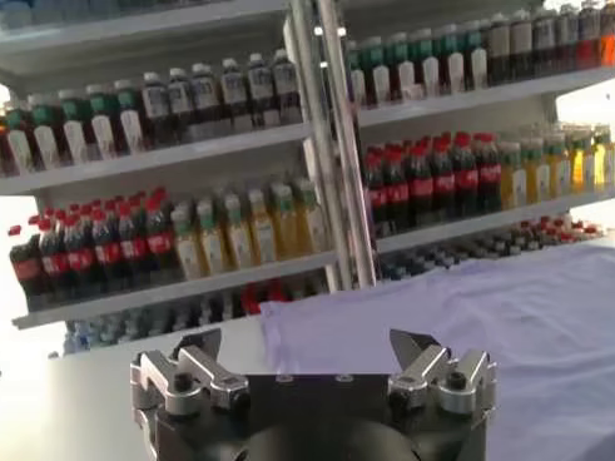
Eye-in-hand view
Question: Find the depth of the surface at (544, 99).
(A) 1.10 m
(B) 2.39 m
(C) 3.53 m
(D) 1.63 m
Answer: (D)

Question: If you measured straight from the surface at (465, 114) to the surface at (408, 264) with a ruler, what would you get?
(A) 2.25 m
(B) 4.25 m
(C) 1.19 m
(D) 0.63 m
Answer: (D)

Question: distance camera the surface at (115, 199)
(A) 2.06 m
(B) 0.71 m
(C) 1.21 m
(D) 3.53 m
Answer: (C)

